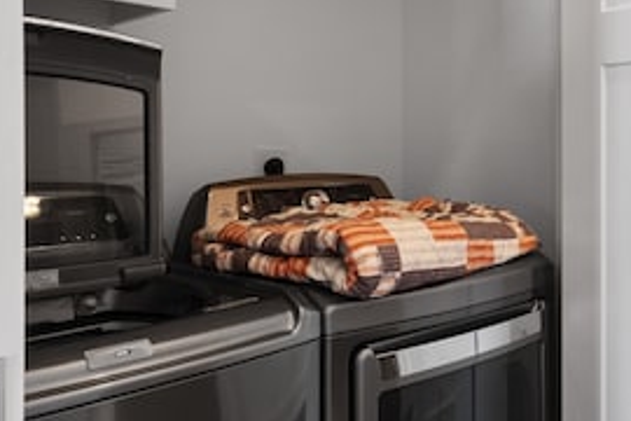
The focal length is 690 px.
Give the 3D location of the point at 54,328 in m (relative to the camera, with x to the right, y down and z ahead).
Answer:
(-0.42, 0.20, 1.32)

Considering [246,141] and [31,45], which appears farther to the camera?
[246,141]

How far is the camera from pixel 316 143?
2.05 m

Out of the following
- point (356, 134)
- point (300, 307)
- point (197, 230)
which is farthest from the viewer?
point (356, 134)

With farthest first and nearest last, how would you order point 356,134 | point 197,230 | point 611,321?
point 356,134 > point 197,230 > point 611,321

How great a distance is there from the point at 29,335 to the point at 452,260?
719 millimetres

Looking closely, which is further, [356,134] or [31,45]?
[356,134]

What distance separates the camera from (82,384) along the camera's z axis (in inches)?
37.9

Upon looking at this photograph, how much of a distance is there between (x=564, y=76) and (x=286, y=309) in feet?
2.75

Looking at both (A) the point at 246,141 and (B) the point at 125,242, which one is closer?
(B) the point at 125,242

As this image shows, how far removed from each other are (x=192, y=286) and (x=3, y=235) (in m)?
0.65

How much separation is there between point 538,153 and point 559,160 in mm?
218

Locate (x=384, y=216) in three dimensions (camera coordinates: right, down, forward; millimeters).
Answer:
(153, 11, 1470)

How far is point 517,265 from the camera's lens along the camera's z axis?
58.6 inches

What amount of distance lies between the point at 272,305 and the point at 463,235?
1.39ft

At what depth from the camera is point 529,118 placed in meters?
1.78

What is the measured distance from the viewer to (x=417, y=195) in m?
2.17

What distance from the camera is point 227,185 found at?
1728 millimetres

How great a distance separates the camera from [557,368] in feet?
5.30

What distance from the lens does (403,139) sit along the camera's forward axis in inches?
87.1

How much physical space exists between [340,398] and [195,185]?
807 millimetres

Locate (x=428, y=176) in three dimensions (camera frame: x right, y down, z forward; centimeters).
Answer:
(36, -11, 212)

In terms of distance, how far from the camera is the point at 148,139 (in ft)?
4.58
